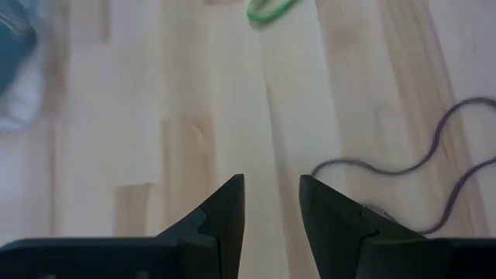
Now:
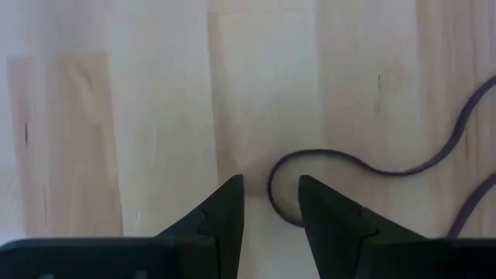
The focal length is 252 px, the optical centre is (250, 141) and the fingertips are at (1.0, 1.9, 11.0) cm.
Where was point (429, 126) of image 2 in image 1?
[414, 140]
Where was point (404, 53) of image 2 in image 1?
[389, 96]
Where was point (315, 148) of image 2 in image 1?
[339, 158]
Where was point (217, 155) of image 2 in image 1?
[276, 168]
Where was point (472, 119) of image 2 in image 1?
[445, 134]
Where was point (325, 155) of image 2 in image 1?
[346, 163]
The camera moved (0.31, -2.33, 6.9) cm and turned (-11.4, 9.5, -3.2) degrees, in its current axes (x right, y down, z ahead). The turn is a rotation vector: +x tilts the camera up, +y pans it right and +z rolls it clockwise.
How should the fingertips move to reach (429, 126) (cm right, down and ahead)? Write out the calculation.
In image 1: (414, 140)
Lens distortion: small
With the camera's turn undone = (414, 140) rotated by (11.4, -9.5, 3.2) degrees = (363, 99)
Parallax in x = 363 - 429 = -66 px
Pixels from centre = 363 - 250 = 113 px
Depth = (focal length * move right - pixels from centre * move ahead) / parallax = (252 * 0.31 - 113 * 6.9) / (-66) = (78.12 - 779.7) / (-66) = -701.58 / (-66) = 10.6 cm
Right of the camera: about 7.7 cm
Down from the camera: about -0.6 cm
Offset = (right, down, depth) - fingertips = (7.7, -0.6, 10.6) - (1.0, 1.9, 11.0) = (6.7, -2.5, -0.4) cm
Would the fingertips close on that exact spot? no
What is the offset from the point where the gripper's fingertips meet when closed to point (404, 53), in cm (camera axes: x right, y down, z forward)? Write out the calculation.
In image 1: (389, 96)
Lens distortion: small
With the camera's turn undone = (389, 96) rotated by (11.4, -9.5, 3.2) degrees = (348, 54)
Parallax in x = 348 - 404 = -56 px
Pixels from centre = 348 - 250 = 98 px
Depth = (focal length * move right - pixels from centre * move ahead) / parallax = (252 * 0.31 - 98 * 6.9) / (-56) = (78.12 - 676.2) / (-56) = -598.08 / (-56) = 10.7 cm
Right of the camera = (x - centre x) * depth / focal length = (404 - 250) * 10.7 / 252 = 6.5 cm
Down from the camera = (y - centre y) * depth / focal length = (53 - 141) * 10.7 / 252 = -3.7 cm
Offset = (right, down, depth) - fingertips = (6.5, -3.7, 10.7) - (1.0, 1.9, 11.0) = (5.5, -5.6, -0.3) cm
Would the fingertips close on that exact spot? no
